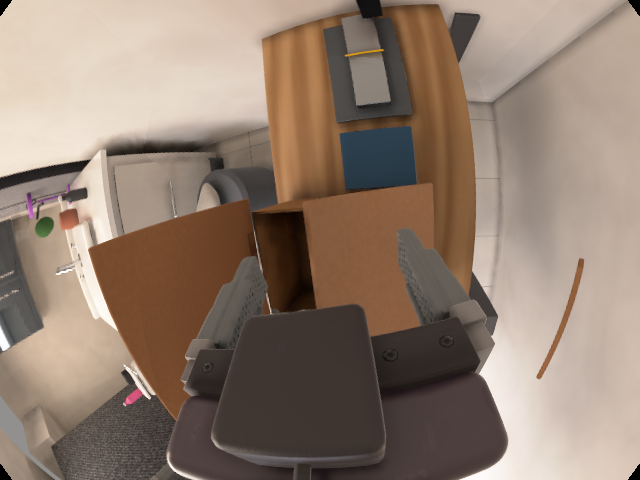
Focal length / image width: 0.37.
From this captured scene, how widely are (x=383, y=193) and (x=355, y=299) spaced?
98 mm

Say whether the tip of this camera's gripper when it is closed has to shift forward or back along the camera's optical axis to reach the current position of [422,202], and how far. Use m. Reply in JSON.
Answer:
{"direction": "forward", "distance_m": 0.087}

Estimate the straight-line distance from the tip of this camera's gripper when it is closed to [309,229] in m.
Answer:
0.026

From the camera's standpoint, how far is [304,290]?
0.529 m

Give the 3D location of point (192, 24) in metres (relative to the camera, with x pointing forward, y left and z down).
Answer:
(0.271, 0.249, -0.421)

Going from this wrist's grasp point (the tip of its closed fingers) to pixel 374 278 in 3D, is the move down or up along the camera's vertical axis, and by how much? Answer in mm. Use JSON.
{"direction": "down", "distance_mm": 22}

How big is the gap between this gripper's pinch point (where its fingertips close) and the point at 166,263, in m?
0.145

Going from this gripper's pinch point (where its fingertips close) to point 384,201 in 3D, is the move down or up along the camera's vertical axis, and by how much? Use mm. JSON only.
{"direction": "up", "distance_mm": 49}

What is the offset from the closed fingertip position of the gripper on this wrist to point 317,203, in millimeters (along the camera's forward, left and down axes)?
(7, 7, -40)

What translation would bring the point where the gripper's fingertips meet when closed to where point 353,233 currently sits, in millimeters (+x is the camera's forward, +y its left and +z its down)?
(31, -22, -19)

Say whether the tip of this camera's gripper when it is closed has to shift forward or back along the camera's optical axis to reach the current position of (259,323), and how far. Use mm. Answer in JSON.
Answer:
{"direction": "back", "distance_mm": 104}

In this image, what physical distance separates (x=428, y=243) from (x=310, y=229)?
0.171 meters

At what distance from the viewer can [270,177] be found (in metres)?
1.222

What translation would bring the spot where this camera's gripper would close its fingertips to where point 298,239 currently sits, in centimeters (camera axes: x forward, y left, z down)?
(34.0, 5.1, -1.5)

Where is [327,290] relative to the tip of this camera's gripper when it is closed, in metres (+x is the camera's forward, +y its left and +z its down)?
(0.024, 0.000, 0.026)

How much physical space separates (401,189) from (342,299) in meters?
0.120

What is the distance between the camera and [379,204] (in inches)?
7.95

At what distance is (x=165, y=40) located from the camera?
28.6cm

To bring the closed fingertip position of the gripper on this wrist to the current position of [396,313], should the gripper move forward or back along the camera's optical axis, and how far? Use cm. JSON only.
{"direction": "forward", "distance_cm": 8.9}

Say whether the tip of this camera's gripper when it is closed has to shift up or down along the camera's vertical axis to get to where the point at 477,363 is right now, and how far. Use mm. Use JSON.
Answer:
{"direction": "down", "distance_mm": 21}
